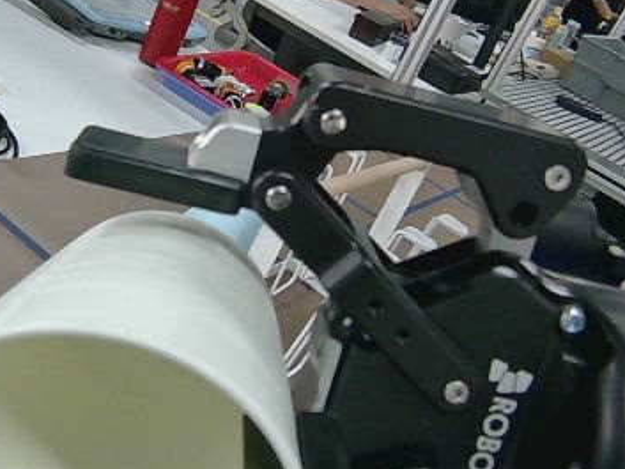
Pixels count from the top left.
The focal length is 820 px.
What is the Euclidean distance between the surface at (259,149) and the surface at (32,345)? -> 7.2cm
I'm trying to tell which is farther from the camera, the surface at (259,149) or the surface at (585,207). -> The surface at (585,207)
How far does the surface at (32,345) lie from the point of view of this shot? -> 19.0cm
